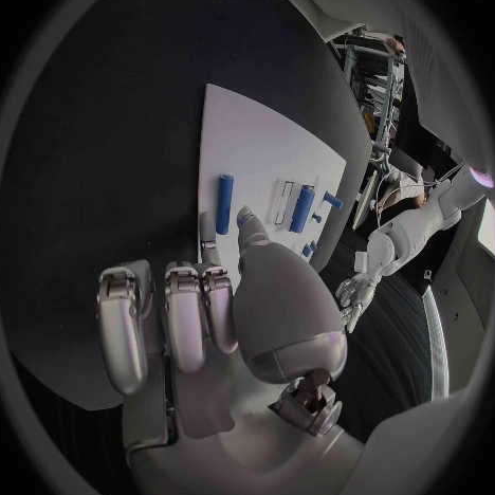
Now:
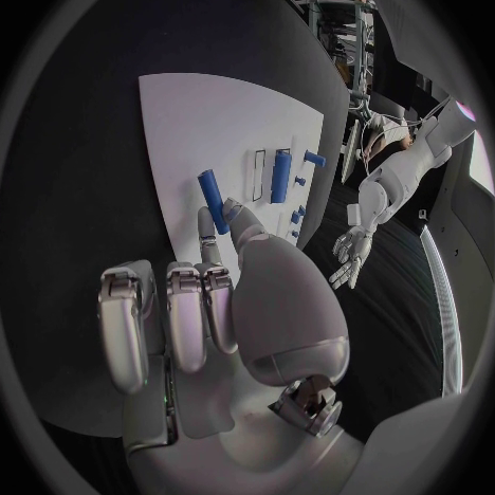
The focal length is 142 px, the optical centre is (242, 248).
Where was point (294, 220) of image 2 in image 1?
[305, 253]
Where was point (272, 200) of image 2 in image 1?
[291, 228]
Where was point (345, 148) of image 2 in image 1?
[360, 196]
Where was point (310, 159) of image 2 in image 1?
[328, 199]
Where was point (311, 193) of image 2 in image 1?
[324, 231]
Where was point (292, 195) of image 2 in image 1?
[308, 229]
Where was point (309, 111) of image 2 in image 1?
[334, 156]
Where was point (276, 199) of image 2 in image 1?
[294, 228]
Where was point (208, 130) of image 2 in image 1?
[251, 151]
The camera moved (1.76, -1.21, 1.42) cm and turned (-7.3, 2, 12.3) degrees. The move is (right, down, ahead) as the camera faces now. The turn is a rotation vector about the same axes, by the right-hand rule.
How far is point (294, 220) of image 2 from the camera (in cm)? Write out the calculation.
Match in image 1: (305, 253)
Lens distortion: small
Corrected for the turn = (305, 253) rotated by (7.3, -2, -12.3) degrees = (297, 222)
Disparity in x = 297 - 294 = 3 px, too small to triangulate
Estimated depth: about 33.2 cm
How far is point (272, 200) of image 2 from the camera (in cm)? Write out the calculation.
Match in image 1: (291, 228)
Lens distortion: too large to triangulate
Estimated depth: about 21.0 cm
